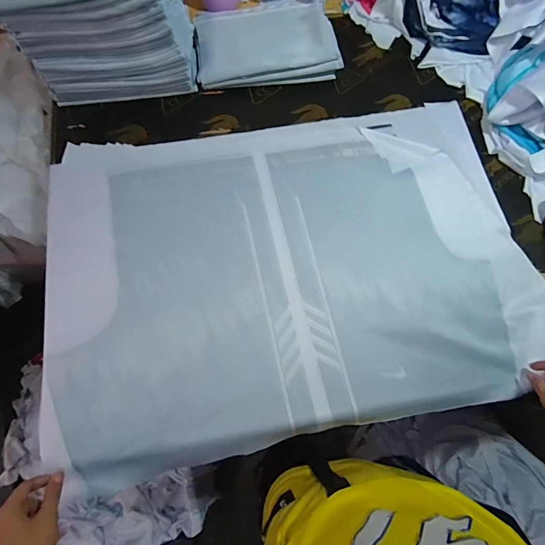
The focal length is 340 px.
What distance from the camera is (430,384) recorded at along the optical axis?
0.59m

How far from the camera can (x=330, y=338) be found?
0.61 metres

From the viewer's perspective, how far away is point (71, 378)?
1.905ft

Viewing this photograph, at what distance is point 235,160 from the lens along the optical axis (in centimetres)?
69.8

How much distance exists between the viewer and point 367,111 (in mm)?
746

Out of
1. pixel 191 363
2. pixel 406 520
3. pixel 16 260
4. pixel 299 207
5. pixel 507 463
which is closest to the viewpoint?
pixel 406 520

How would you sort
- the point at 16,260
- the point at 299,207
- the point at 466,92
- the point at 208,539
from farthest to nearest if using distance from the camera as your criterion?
the point at 208,539
the point at 16,260
the point at 466,92
the point at 299,207

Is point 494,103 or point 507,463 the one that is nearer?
point 494,103

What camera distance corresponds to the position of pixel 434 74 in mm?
771

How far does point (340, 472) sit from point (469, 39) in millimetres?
946

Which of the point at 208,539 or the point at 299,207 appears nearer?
the point at 299,207

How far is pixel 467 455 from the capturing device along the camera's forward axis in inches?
42.05

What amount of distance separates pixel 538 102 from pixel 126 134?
0.83 metres

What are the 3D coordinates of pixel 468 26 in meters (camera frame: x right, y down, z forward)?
(0.453, -0.569, 0.749)

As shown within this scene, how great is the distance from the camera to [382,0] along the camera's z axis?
0.77 meters

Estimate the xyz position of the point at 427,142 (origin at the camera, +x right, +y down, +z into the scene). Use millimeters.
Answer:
(337, -283, 719)

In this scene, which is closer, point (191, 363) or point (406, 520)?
point (406, 520)

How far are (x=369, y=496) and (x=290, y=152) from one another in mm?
603

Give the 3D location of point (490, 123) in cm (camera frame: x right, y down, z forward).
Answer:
(48.0, -33.1, 72.4)

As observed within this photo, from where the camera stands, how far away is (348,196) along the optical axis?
68.6 cm

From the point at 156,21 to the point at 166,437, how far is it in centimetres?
70.3

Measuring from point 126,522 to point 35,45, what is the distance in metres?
1.09

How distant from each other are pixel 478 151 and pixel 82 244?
840 mm
